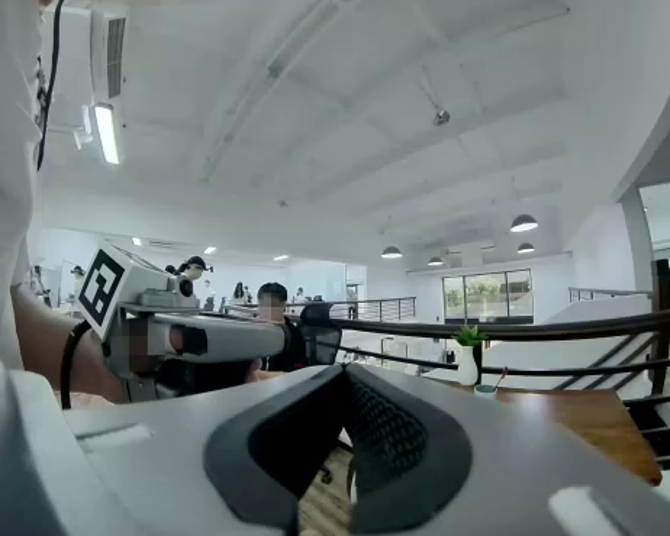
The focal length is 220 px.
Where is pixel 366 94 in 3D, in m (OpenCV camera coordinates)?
(0.447, -2.679, 2.813)

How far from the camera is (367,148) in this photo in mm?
4125

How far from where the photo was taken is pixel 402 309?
24.897ft

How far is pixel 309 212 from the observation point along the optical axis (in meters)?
6.681

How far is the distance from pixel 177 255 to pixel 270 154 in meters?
4.768

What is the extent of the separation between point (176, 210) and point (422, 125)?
6.292 metres

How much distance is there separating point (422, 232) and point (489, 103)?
5220 millimetres

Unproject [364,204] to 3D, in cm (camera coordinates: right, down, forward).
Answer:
(91.4, -197.0, 660.2)

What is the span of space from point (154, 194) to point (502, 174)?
885.7 centimetres

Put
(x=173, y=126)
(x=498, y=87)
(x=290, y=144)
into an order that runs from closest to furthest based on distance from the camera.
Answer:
1. (x=498, y=87)
2. (x=173, y=126)
3. (x=290, y=144)

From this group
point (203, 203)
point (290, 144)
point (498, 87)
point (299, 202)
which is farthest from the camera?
point (299, 202)

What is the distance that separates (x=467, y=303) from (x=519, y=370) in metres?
7.172

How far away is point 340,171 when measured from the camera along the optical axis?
500.5 cm

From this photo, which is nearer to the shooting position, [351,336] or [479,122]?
[479,122]

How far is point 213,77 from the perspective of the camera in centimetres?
213.0

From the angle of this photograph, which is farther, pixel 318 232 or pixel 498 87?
pixel 318 232

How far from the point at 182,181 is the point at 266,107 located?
318.8cm

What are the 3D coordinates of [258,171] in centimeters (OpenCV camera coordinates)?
(-184.3, -228.9, 486.1)

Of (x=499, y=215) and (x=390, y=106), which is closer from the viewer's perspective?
(x=390, y=106)

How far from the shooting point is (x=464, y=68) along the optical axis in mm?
2091

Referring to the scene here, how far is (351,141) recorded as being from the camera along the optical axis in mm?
3923

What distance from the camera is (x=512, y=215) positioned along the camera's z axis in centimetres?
558.8

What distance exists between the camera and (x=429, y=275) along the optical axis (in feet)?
25.190
